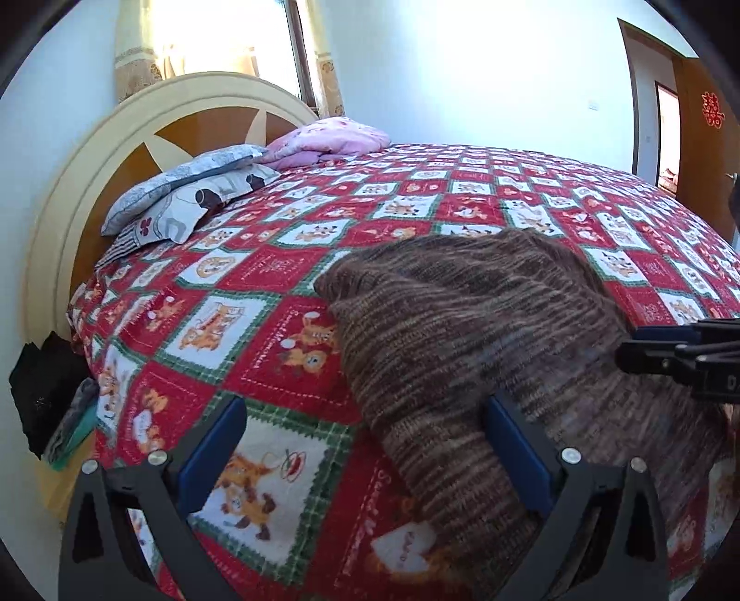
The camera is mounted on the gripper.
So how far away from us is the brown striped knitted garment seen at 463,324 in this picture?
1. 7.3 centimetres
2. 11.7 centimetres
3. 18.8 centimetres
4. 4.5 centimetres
2.
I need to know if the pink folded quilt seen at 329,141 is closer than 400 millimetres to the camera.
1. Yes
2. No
2.
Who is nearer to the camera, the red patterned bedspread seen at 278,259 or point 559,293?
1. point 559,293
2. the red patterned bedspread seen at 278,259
1.
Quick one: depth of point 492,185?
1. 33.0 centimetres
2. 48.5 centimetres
2.
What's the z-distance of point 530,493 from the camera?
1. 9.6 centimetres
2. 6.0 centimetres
2.
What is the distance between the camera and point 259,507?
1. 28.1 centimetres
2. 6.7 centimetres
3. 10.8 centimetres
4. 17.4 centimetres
3.
